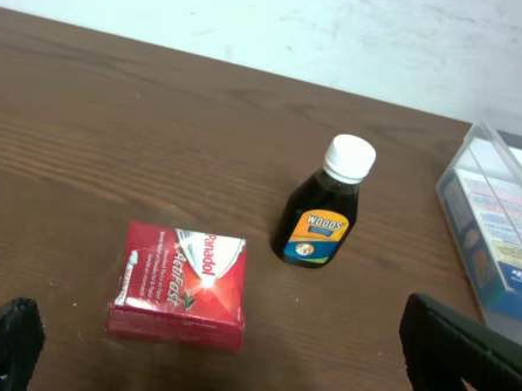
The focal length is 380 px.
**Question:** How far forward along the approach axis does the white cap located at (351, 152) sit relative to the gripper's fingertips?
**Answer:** 16.3 centimeters

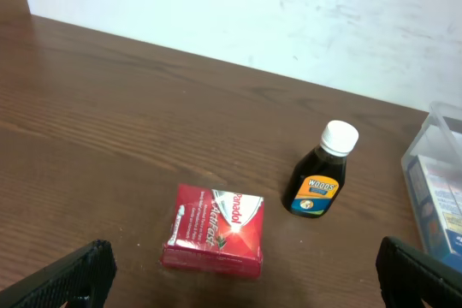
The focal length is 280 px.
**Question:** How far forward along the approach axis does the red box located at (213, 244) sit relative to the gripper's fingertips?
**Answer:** 10.4 centimeters

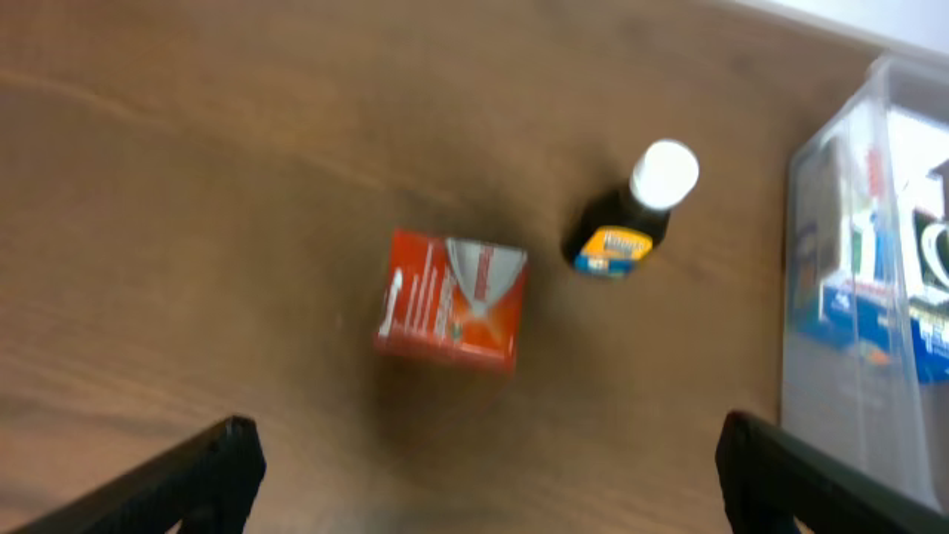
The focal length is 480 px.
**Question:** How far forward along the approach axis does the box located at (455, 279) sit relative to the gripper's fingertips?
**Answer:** 18.2 centimeters

